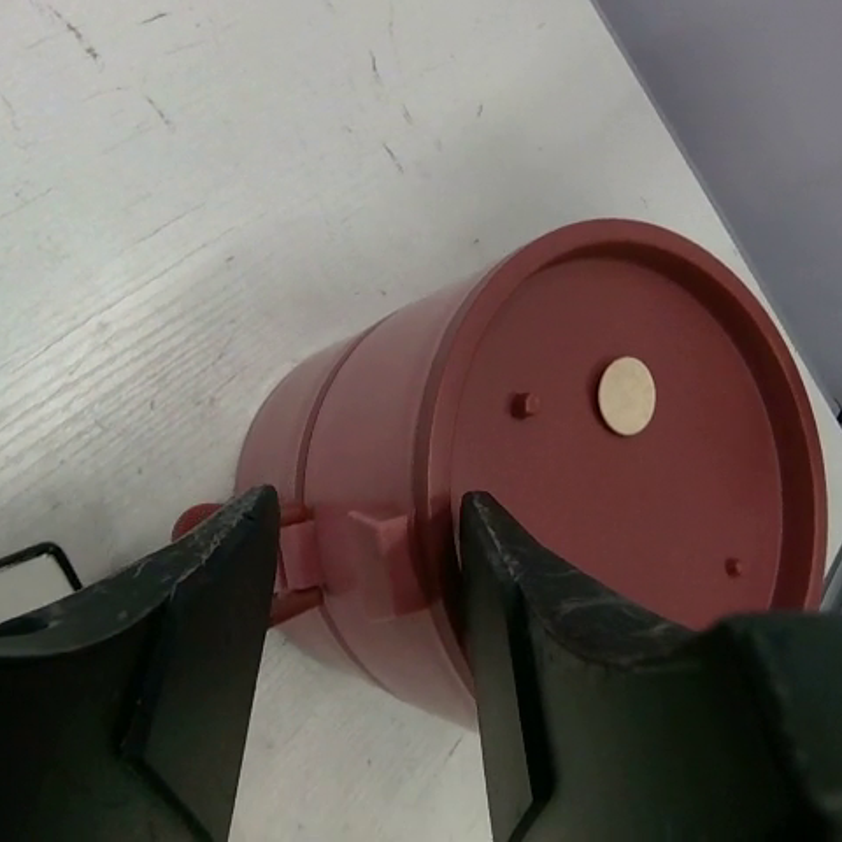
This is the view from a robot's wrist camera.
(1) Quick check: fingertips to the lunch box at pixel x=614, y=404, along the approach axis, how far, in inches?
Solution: approximately 1.5 inches
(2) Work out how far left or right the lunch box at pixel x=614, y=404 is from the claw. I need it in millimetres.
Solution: 64 millimetres right
